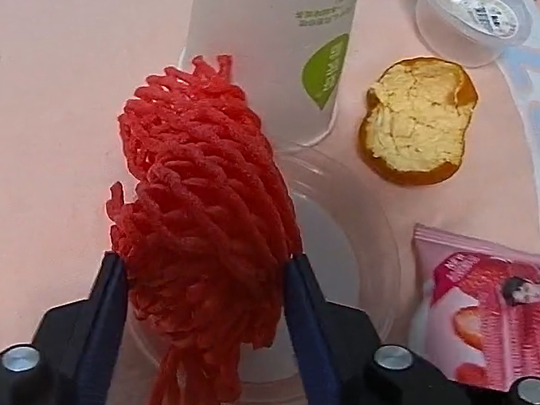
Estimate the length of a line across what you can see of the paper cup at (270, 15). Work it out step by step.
True size ≈ 5.4 cm
Edge pixels: (193, 1), (350, 31)
Size in pixels = √((350 - 193)² + (31 - 1)²) = 160 px
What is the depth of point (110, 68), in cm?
21.4
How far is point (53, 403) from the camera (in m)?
0.071
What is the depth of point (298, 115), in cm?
17.8
